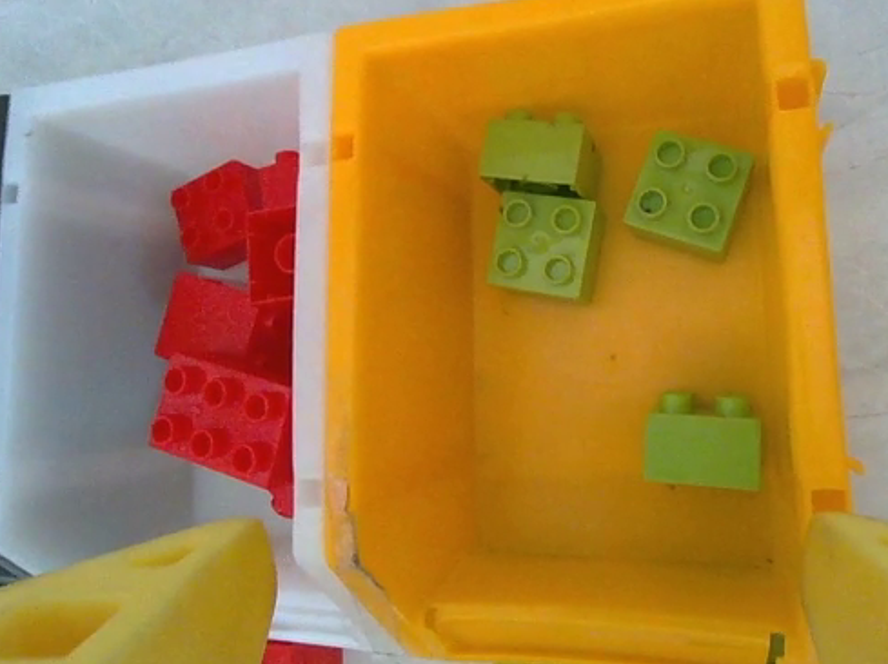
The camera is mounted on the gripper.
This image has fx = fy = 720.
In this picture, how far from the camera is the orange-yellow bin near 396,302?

From where the picture was taken, the orange-yellow bin near 396,302 is about 20 cm away.

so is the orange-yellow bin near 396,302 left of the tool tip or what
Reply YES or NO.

YES

